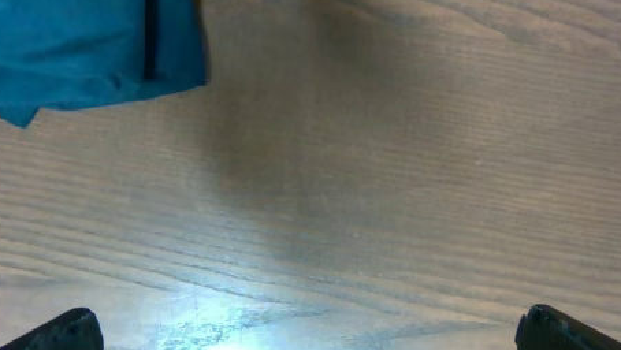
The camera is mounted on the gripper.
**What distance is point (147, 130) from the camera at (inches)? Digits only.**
10.3

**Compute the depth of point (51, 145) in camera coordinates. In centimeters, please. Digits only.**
25.6

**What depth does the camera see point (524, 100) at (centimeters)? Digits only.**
28.5

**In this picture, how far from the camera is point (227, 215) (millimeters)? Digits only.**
263

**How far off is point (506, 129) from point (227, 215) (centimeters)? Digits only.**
18.3

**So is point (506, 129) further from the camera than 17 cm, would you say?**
Yes.

